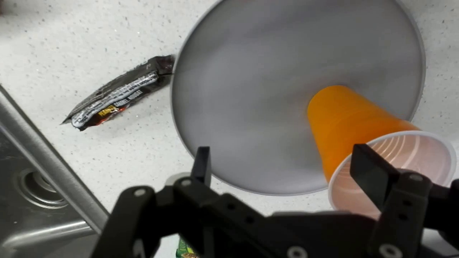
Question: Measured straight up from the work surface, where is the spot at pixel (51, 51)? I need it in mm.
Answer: 0

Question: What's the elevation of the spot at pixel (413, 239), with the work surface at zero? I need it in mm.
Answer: 222

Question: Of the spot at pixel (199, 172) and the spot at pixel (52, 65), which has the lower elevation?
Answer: spot at pixel (52, 65)

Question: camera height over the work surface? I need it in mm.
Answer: 268

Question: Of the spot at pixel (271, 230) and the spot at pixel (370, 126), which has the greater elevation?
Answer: spot at pixel (271, 230)

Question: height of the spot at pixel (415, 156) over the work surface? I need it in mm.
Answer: 93

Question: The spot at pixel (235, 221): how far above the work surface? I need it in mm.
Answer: 214

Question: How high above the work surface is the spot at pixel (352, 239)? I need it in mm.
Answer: 216

